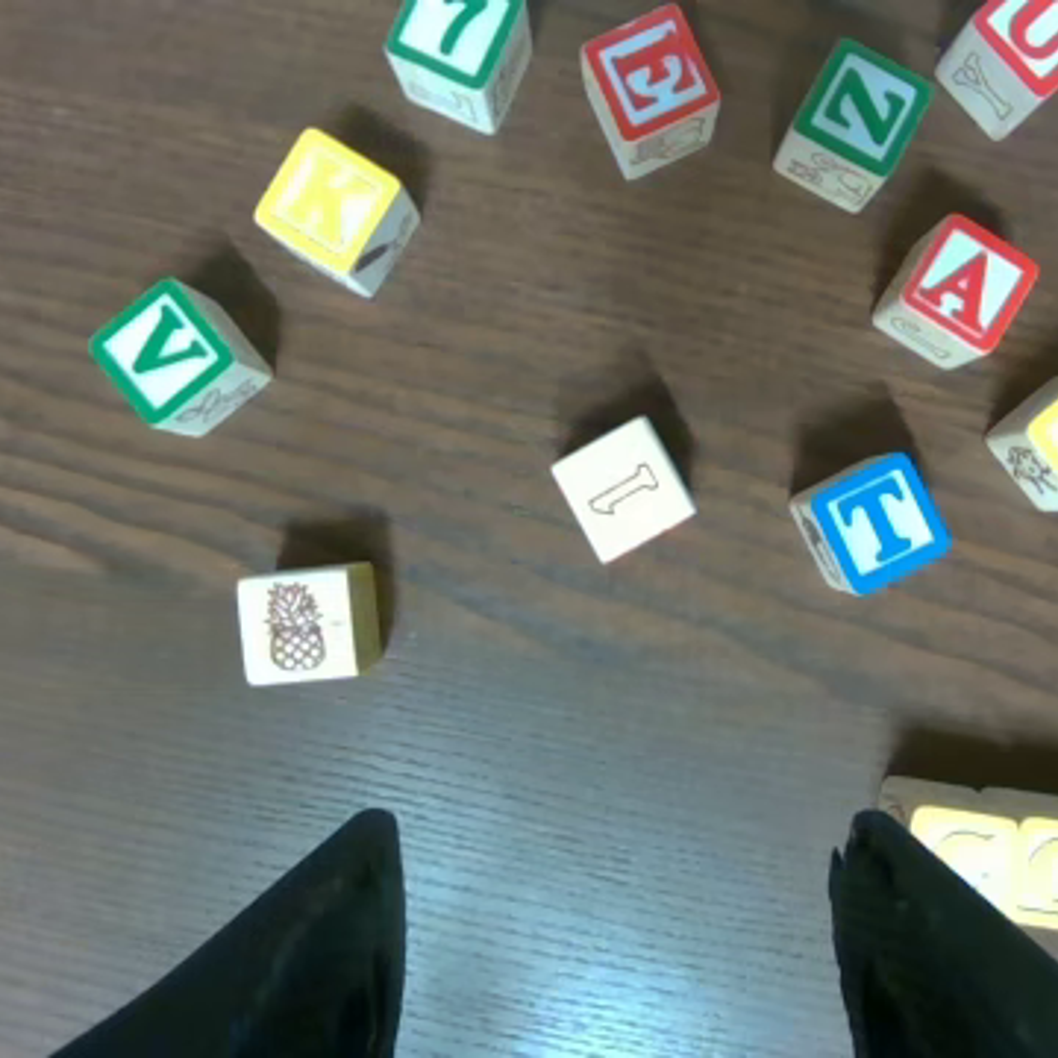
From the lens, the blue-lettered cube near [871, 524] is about 0.260 m away.
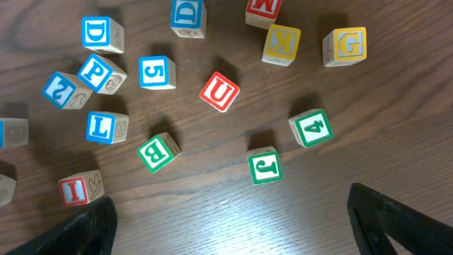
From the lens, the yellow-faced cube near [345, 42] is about 0.216 m away.
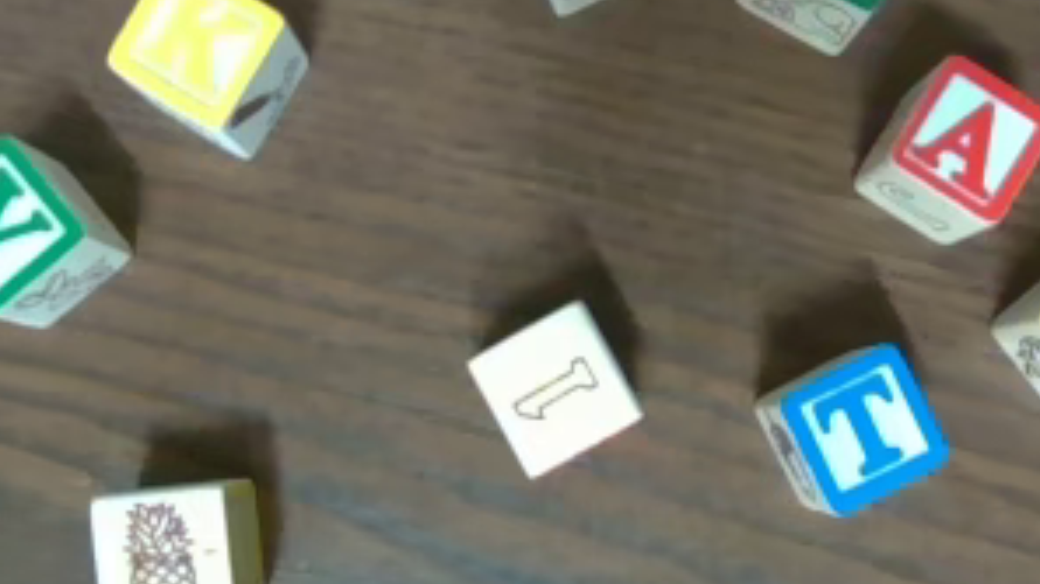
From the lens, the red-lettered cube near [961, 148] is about 0.255 m away.
